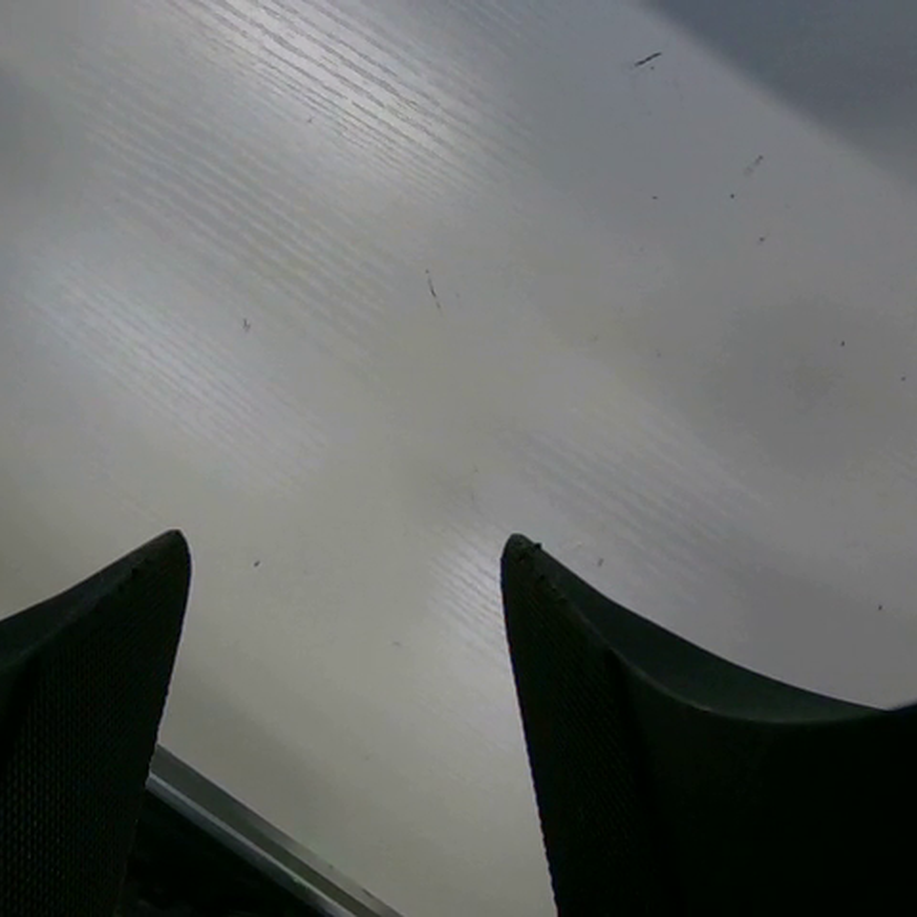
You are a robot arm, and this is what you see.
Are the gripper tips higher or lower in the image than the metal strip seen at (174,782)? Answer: higher
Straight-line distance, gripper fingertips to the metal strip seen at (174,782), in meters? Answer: 0.259
